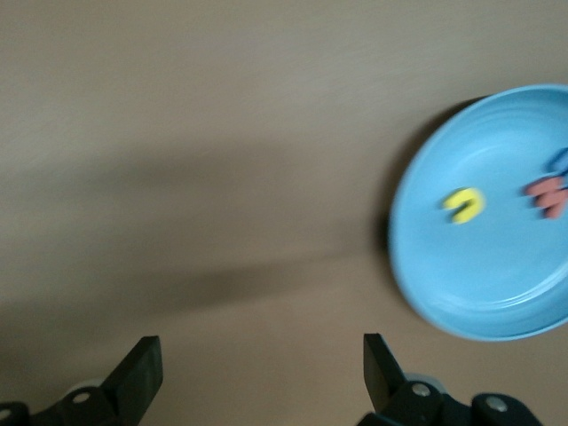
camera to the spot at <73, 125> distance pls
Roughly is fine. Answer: 0.24 meters.
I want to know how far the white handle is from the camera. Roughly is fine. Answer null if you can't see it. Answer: null
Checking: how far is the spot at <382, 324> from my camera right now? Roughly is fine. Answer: 0.30 meters.
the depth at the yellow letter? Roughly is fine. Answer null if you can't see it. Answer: 0.27 meters.
